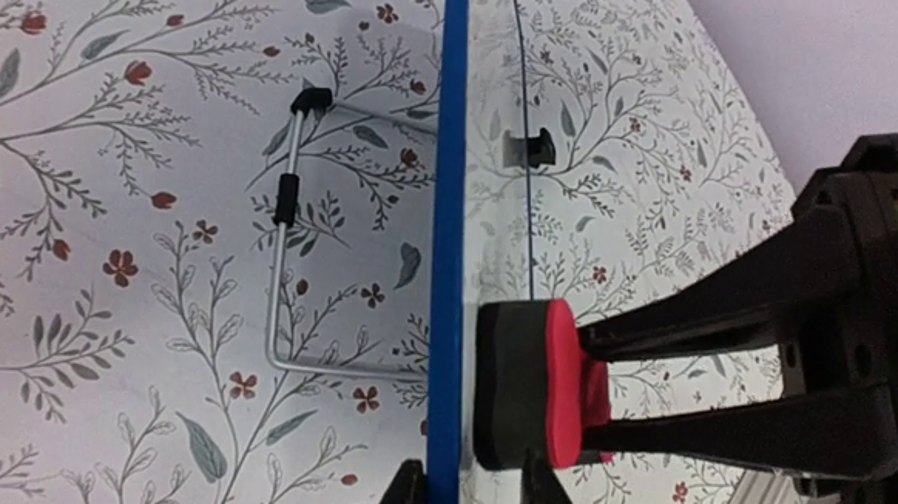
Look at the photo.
Q: wrist camera vertical offset from the tool axis to the blue strip located at <451, 165>
(1) down 0.05 metres
(2) up 0.05 metres
A: 2
Q: Would moving the gripper 0.06 metres in its pointing direction leave it still before the blue strip located at <451, 165>?
(1) No
(2) Yes
A: 1
